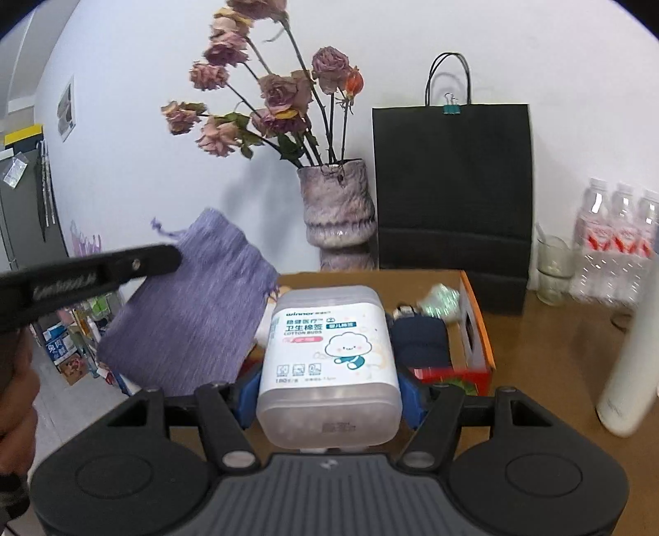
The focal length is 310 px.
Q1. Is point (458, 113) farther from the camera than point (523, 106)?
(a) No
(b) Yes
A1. b

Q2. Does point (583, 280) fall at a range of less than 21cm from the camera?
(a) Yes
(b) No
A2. b

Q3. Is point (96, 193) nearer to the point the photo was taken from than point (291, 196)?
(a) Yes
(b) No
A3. b

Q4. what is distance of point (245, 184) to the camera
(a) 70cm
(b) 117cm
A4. a

